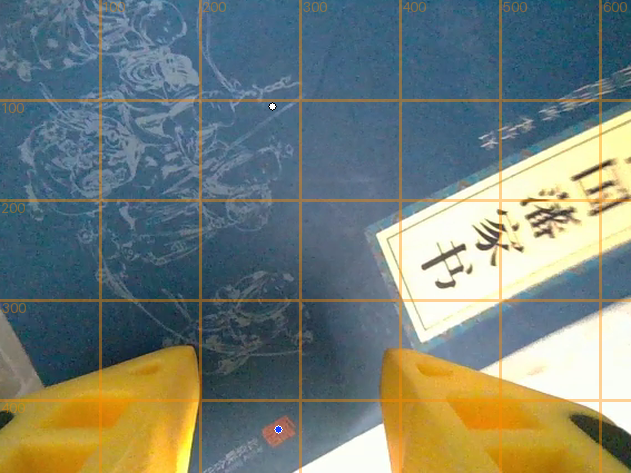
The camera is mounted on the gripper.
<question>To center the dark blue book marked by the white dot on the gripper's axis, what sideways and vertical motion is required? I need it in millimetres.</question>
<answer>Left by 4 mm; up by 51 mm.</answer>
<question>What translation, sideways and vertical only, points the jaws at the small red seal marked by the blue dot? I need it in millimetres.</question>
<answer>Left by 2 mm; down by 15 mm.</answer>
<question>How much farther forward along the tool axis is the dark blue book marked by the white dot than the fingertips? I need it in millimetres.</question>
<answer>24 mm.</answer>
